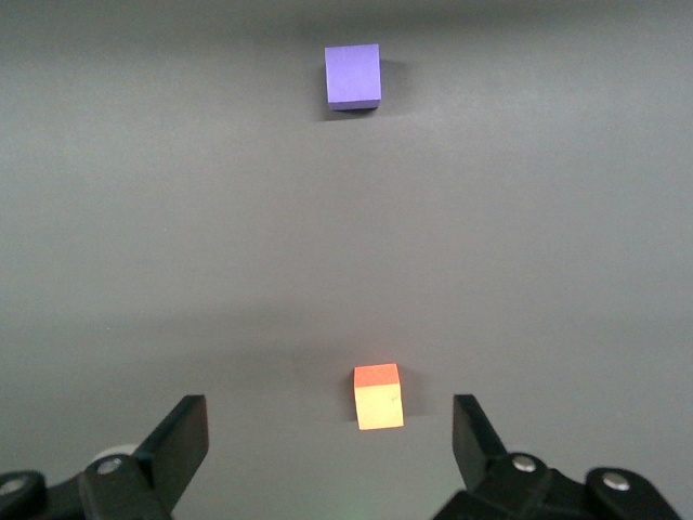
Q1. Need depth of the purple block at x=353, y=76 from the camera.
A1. approximately 47.3 cm

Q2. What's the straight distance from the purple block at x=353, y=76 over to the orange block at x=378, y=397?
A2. approximately 39.8 cm

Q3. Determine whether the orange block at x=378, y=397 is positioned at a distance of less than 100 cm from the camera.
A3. yes

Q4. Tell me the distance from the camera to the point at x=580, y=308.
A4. approximately 58.1 cm

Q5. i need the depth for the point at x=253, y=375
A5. approximately 61.2 cm

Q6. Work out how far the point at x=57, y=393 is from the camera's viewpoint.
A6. approximately 62.4 cm

